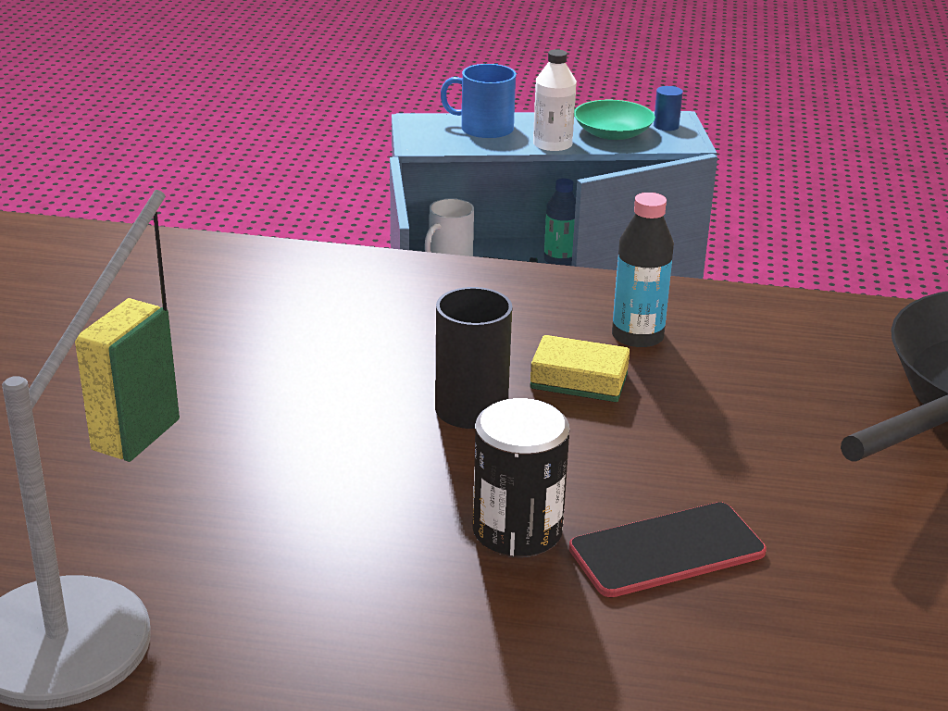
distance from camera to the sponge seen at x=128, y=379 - 1.07 m
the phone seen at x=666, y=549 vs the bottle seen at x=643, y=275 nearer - the phone
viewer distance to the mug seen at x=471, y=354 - 1.28 m
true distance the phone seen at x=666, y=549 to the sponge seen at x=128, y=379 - 0.44 m
